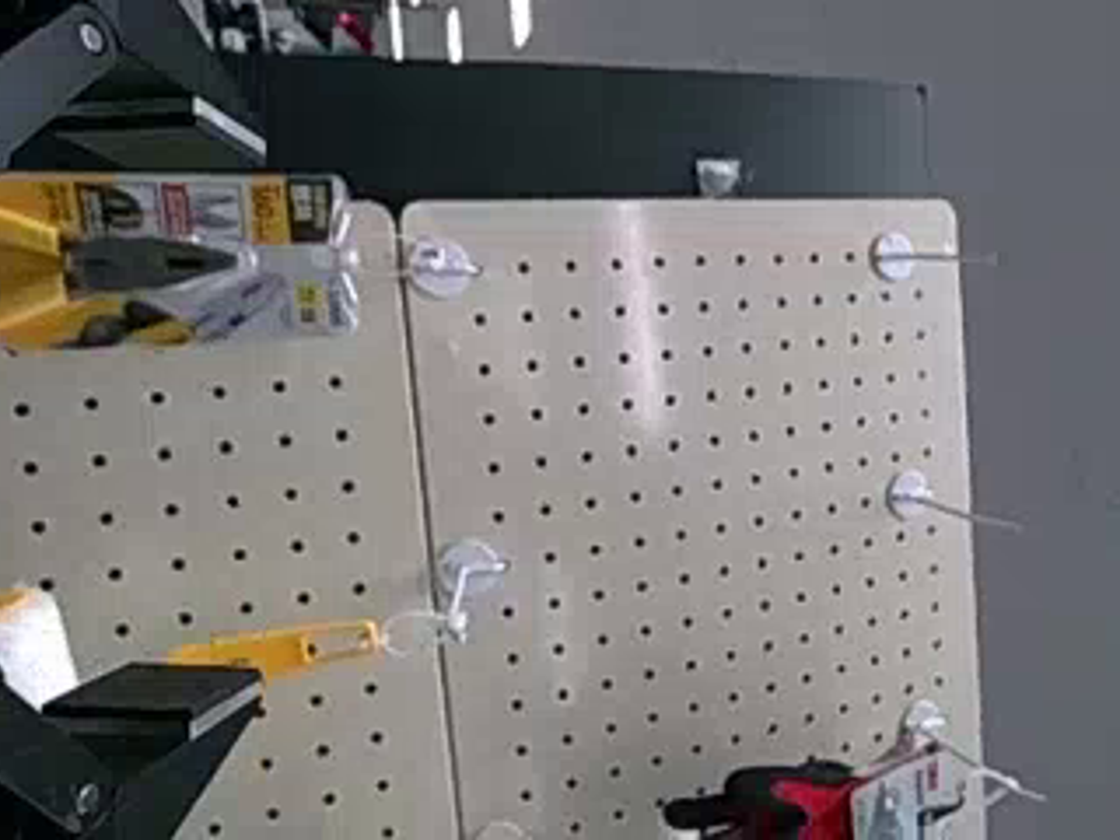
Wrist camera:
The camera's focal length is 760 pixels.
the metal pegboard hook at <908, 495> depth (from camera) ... 55 cm.
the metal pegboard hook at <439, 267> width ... 4 cm.
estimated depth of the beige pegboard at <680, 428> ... 49 cm.
